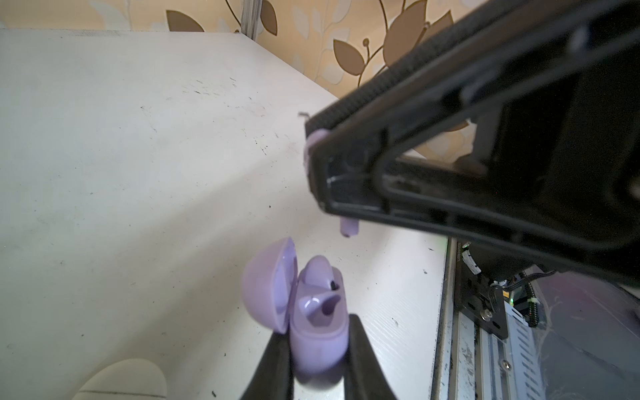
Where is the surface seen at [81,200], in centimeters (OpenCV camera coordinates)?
(-22.8, 0.1, 21.3)

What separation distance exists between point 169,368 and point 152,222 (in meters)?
0.126

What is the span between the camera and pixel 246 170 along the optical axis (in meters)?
0.314

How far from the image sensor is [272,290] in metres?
0.075

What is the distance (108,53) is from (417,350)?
60.8cm

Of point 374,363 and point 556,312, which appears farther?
point 556,312

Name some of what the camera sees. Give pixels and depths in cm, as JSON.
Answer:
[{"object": "lilac charging case", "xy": [320, 341], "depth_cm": 6.8}, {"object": "empty socket", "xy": [323, 307], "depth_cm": 8.5}, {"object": "closed white round case", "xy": [128, 377], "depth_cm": 14.0}]

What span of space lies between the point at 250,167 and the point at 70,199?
18.1 centimetres

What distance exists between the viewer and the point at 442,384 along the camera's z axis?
22.4cm

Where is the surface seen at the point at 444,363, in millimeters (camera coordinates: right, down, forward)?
(133, 163, 238)

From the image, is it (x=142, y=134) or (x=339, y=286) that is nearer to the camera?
(x=339, y=286)

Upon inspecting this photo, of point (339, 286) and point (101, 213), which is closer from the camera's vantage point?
point (339, 286)

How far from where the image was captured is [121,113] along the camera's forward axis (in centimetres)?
30.0

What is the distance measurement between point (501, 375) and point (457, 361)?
5.6 cm

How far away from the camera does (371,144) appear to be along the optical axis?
0.153ft

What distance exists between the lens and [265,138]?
0.375 metres

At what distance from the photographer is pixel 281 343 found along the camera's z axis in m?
0.075

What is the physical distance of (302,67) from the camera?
0.686m
